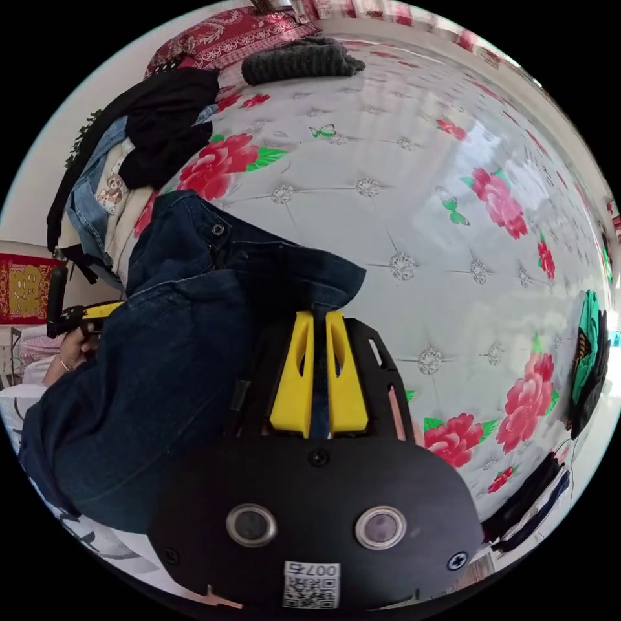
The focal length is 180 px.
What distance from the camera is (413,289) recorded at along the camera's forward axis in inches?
8.23

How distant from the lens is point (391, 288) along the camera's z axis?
21.4 centimetres

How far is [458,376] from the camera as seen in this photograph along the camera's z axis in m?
0.198

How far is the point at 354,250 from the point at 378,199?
0.089m

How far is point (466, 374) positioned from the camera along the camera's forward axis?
19.6 cm

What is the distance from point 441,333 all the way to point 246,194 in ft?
1.179

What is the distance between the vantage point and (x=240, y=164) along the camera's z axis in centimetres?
25.1

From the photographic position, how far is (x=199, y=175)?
271 mm

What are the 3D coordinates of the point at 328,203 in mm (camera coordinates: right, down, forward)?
(25, -160, 225)

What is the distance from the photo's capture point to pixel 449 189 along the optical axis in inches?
7.68

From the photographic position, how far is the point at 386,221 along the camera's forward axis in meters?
0.213

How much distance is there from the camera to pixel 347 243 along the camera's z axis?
222 mm

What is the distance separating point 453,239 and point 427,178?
10.8 cm

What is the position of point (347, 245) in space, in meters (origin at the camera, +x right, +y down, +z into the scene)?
(0.047, -0.093, 0.222)

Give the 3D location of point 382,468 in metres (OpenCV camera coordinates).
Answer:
(0.021, 0.044, 0.040)

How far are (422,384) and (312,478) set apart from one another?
22.8 cm

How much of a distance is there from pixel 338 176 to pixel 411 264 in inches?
6.59
